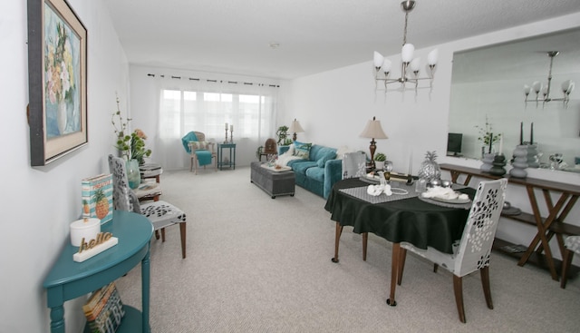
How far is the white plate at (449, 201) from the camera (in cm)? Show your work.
Endpoints: (428, 198), (470, 199)
Physical size ≈ 30.0 cm
Size in the image = √((470 - 428)² + (199 - 198)²) = 42 px
Focal length ≈ 290 px
Depth = focal length × physical size / size in the image = 290 × 30.0 / 42 = 207.1 cm
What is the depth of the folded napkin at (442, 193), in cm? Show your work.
Endpoints: (421, 193), (468, 196)
Physical size ≈ 35.0 cm
Size in the image = √((468 - 421)² + (196 - 193)²) = 47 px
Depth = focal length × physical size / size in the image = 290 × 35.0 / 47 = 216.0 cm
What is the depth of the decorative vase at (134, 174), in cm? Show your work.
Endpoints: (131, 159), (135, 188)
Physical size ≈ 30.3 cm
Size in the image = √((135 - 131)² + (188 - 159)²) = 29 px
Depth = focal length × physical size / size in the image = 290 × 30.3 / 29 = 303.0 cm
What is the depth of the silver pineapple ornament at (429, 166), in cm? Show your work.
Endpoints: (429, 151), (429, 182)
Physical size ≈ 26.9 cm
Size in the image = 182 - 151 = 31 px
Depth = focal length × physical size / size in the image = 290 × 26.9 / 31 = 251.6 cm
